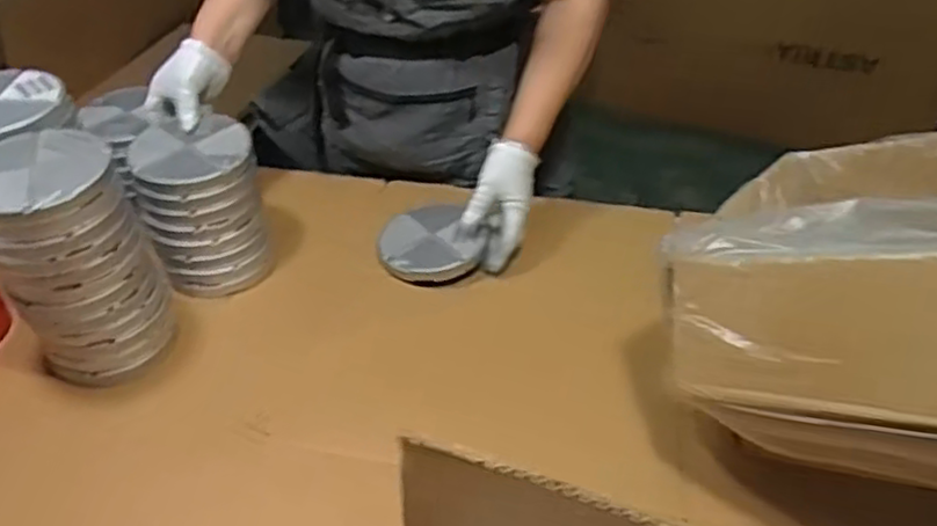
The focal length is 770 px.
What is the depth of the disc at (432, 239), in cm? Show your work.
Endpoints: (377, 244), (487, 244)
Actual span ≈ 13.5 cm
Apparent span = 487 - 377 = 110 px
Distance from the camera = focal length * actual span / apparent span = 770 * 13.5 / 110 = 94.5 cm
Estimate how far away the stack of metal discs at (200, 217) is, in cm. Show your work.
Endpoints: (172, 120), (208, 298)
Actual span ≈ 21.4 cm
Apparent span = sqrt((208 - 172)^2 + (298 - 120)^2) = 182 px
Distance from the camera = focal length * actual span / apparent span = 770 * 21.4 / 182 = 90.5 cm
